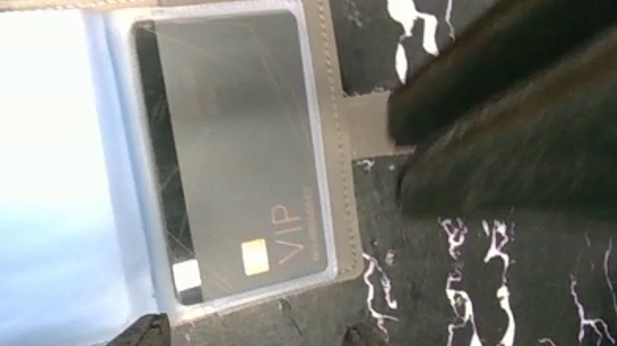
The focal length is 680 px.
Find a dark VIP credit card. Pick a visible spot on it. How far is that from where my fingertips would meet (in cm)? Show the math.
Where the fingertips would meet: at (252, 336), depth: about 14.9 cm
Dark VIP credit card: at (217, 60), depth: about 20.8 cm
Forward = object depth - fingertip depth = 20.8 - 14.9 = 5.9 cm
Right of the fingertips: about -1.1 cm
Down from the fingertips: about -7.7 cm
Straight-line distance = sqrt(forward^2 + right^2 + down^2) = sqrt(5.9^2 + (-1.1)^2 + (-7.7)^2) = 9.8 cm
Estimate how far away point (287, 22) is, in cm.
21.6
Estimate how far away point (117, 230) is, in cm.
19.9
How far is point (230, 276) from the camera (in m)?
0.219
